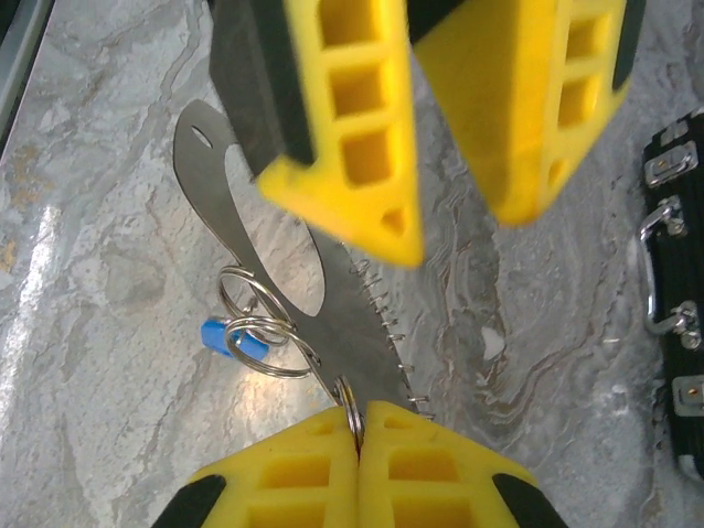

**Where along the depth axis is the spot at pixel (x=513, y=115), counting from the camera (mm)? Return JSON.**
{"result_mm": 100}

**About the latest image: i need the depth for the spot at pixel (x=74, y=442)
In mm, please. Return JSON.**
{"result_mm": 191}

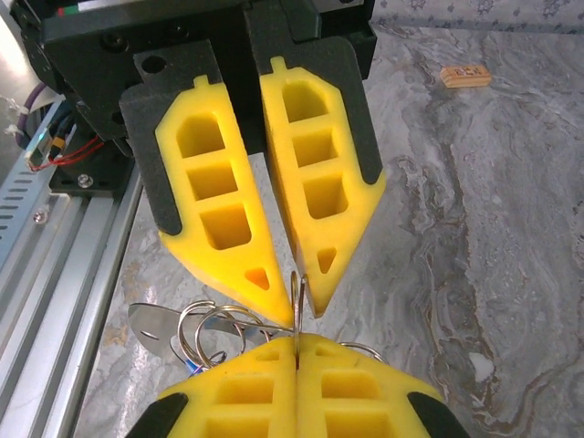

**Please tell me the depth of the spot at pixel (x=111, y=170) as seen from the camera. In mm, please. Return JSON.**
{"result_mm": 350}

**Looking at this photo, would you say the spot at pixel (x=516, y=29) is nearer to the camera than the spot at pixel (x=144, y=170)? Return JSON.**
{"result": false}

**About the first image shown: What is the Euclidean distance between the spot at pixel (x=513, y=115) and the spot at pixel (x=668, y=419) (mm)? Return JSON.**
{"result_mm": 323}

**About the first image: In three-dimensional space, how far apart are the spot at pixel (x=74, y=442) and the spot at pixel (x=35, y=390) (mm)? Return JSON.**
{"result_mm": 30}

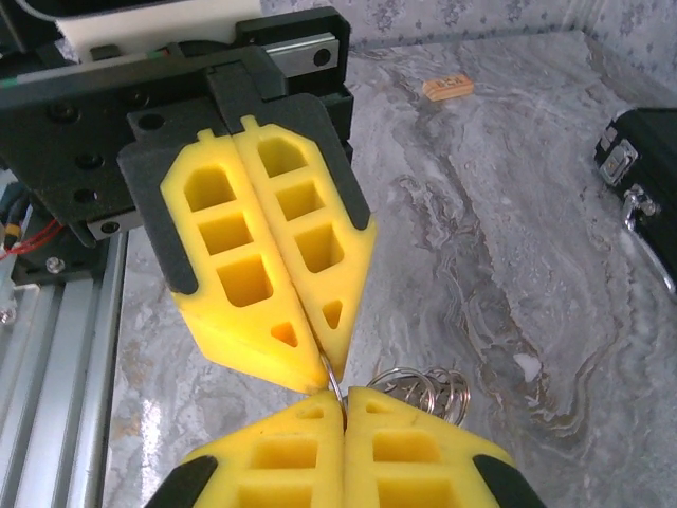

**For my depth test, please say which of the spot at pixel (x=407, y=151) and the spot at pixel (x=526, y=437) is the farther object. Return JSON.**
{"result": "spot at pixel (x=407, y=151)"}

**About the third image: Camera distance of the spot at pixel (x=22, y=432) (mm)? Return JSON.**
{"result_mm": 265}

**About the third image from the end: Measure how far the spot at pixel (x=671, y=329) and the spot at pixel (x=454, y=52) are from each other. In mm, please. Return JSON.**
{"result_mm": 302}

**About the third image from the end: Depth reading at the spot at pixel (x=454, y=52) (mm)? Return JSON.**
{"result_mm": 112}

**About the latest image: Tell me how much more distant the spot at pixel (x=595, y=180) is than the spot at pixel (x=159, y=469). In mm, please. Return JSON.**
{"result_mm": 186}

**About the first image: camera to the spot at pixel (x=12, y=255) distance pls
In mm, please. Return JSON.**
{"result_mm": 208}

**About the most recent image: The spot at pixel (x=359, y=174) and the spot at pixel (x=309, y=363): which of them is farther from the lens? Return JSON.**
{"result": "spot at pixel (x=359, y=174)"}

